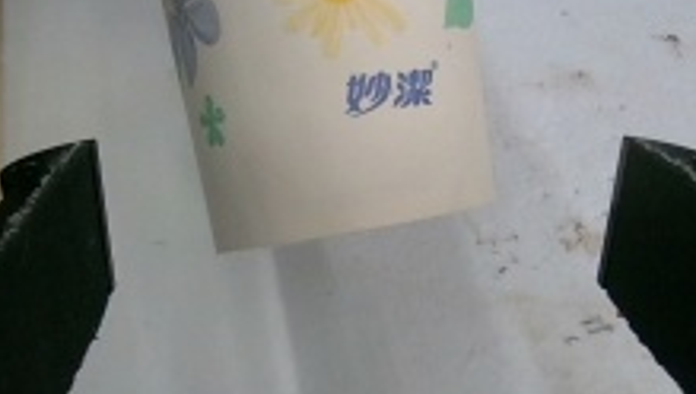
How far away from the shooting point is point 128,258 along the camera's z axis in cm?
20.1

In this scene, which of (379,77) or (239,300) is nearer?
(379,77)

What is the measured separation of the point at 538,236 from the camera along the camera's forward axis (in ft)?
0.726

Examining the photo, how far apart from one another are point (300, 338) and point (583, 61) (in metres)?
0.163

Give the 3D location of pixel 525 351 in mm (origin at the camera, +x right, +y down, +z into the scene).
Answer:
(49, 43, 196)

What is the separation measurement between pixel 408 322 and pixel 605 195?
0.086m

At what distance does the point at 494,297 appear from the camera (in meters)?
0.206

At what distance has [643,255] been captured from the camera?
0.101m

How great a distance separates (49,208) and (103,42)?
18.9 centimetres

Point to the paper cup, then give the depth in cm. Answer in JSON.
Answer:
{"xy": [328, 42], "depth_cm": 10.7}

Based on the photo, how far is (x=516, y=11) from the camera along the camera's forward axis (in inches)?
11.51

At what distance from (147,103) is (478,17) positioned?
138 millimetres

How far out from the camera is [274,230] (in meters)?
0.114

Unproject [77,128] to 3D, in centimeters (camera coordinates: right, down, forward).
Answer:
(-9.2, -2.3, 23.0)

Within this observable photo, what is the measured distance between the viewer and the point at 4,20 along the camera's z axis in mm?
260

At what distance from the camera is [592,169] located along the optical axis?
0.241 metres

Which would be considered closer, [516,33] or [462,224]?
[462,224]

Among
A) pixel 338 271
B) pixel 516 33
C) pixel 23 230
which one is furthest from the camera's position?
pixel 516 33
